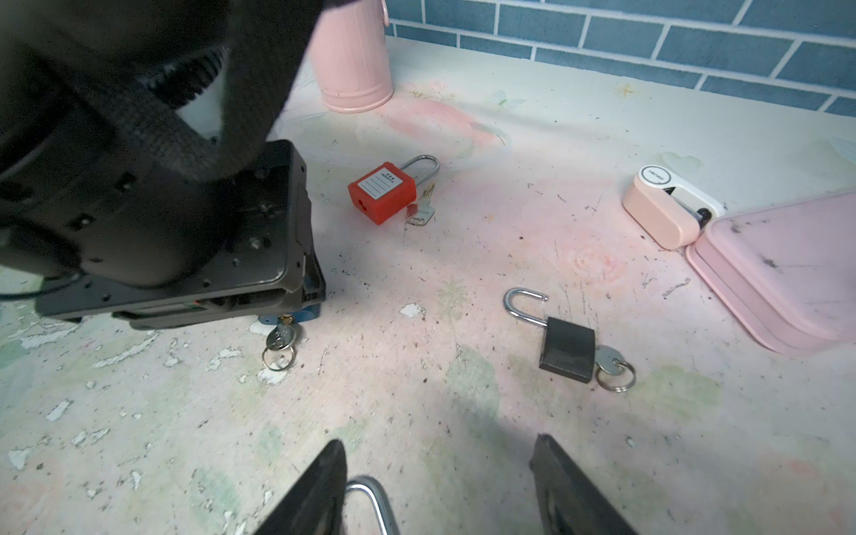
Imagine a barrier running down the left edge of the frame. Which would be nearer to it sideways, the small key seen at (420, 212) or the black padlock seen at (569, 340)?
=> the small key
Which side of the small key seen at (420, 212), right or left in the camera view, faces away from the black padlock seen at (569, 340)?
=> left
